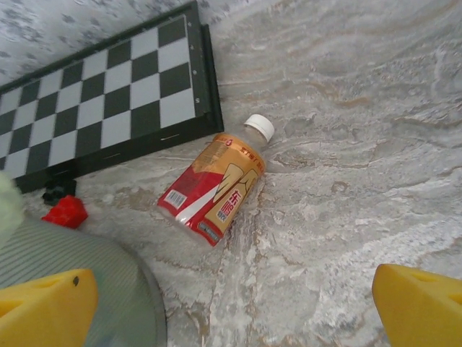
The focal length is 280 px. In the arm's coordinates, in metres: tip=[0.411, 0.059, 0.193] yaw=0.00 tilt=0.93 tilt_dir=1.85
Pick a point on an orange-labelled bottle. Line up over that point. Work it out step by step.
Orange-labelled bottle: at (216, 184)
Going straight down, the gripper lands at: (303, 294)
Offset right in the picture ≈ -0.053 m
Offset up in the picture ≈ 0.084 m
Picture right, in the arm's axes = (cos(yaw), sin(yaw)) = (cos(0.00), sin(0.00)) = (1.000, 0.000)
Picture up, in the arm's axes = (-sin(yaw), cos(yaw)) = (0.000, 1.000)
Move = offset right × picture right + offset up × picture up = -0.053 × (1.000, 0.000) + 0.084 × (0.000, 1.000) = (-0.053, 0.084) m
New position = tip + move = (0.411, 0.059) + (-0.053, 0.084) = (0.358, 0.143) m
Length of the move = √((-0.053)² + 0.084²) = 0.099 m
Already lined up (within 0.02 m)? 0.099 ≥ 0.02, so no
